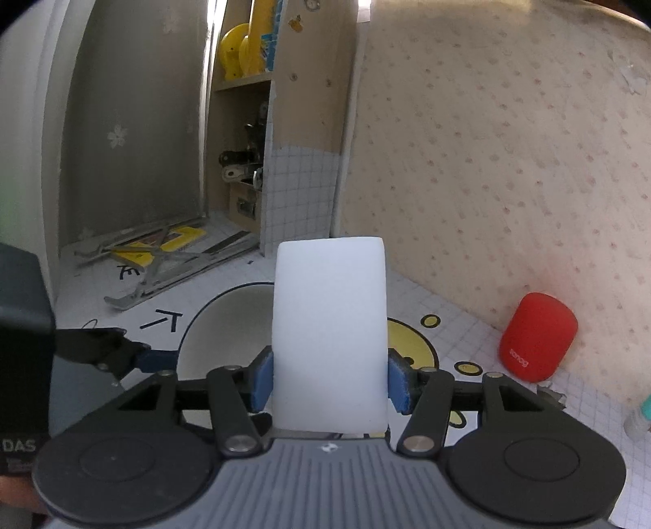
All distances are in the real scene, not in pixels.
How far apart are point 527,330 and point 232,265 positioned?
0.371 metres

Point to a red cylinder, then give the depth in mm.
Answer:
[537,338], 248 mm

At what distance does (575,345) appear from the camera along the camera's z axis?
0.272m

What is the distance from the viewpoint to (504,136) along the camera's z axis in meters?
0.268

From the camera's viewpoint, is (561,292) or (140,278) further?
(140,278)

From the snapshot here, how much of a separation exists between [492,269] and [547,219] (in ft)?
0.316

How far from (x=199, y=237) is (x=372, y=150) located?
0.303 meters

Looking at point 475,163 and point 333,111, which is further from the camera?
point 333,111

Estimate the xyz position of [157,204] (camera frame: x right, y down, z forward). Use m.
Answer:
(-0.320, -0.148, 0.489)

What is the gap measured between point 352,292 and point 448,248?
28.8 centimetres

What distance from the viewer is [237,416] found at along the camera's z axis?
6.6 cm

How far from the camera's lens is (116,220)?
0.443 m

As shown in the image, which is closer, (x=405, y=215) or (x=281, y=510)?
(x=281, y=510)

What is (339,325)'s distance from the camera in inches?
5.17

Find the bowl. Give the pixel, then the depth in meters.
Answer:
(228, 326), 0.180 meters

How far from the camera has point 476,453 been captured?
4.9 centimetres

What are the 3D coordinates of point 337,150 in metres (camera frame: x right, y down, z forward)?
(0.014, -0.210, 0.446)

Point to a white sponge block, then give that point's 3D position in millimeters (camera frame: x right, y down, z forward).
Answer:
(329, 338), at (0, 24, 130)

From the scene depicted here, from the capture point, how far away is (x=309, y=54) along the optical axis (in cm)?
32.7

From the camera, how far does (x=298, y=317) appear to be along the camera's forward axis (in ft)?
0.442
